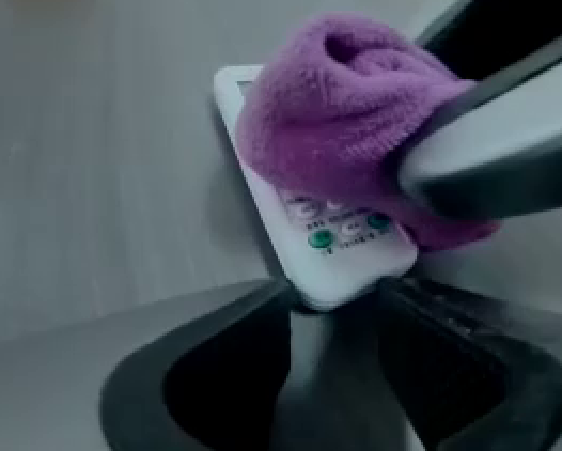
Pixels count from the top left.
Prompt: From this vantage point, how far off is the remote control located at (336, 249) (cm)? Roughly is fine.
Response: Approximately 10 cm

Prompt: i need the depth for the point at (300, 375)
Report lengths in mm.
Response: Approximately 107 mm

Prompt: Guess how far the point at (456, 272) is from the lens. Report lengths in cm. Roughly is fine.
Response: Approximately 13 cm

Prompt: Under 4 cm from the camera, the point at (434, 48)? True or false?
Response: False

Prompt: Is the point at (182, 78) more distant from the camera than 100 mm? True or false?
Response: True

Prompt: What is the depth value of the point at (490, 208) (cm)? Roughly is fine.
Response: Approximately 7 cm

